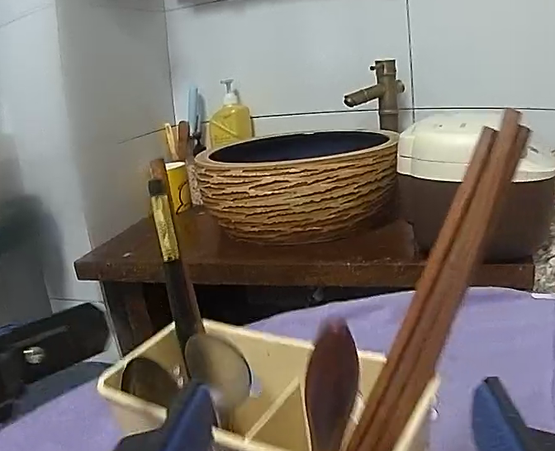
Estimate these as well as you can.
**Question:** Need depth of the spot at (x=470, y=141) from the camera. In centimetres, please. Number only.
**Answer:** 60.9

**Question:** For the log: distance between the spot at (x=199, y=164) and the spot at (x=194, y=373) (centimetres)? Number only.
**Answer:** 62.8

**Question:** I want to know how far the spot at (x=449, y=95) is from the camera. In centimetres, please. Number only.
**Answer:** 104.5

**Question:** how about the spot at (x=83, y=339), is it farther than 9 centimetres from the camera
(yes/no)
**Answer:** yes

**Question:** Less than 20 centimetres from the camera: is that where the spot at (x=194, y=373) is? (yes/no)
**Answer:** no

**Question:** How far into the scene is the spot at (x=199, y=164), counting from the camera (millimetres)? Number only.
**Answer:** 851

